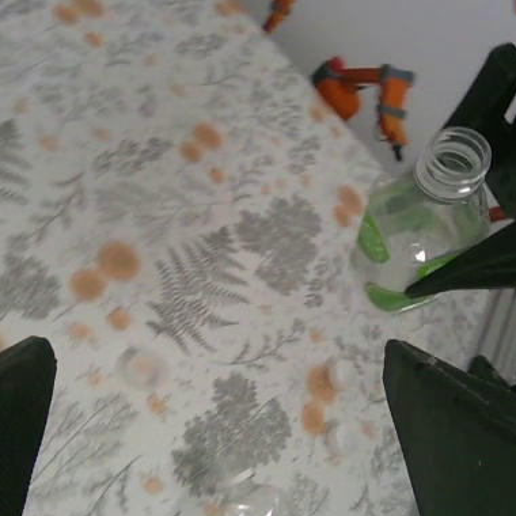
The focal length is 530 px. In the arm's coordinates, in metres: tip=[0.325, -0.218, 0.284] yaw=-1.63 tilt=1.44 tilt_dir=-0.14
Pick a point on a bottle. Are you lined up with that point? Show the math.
Bottle: pixel (424, 216)
Going straight down, the gripper lands at: (21, 494)
Offset right in the picture ≈ 0.140 m
Offset up in the picture ≈ 0.118 m
Picture right, in the arm's axes = (cos(yaw), sin(yaw)) = (cos(-1.63), sin(-1.63)) = (-0.059, -0.998)
Picture up, in the arm's axes = (-sin(yaw), cos(yaw)) = (0.998, -0.059)
Move = offset right × picture right + offset up × picture up = 0.140 × (-0.059, -0.998) + 0.118 × (0.998, -0.059) = (0.110, -0.147) m
Target = tip + move = (0.325, -0.218) + (0.110, -0.147) = (0.435, -0.365) m
Distance to move = √(0.110² + (-0.147)²) = 0.184 m
Lined up (within 0.02 m)? 0.184 ≥ 0.02, so no
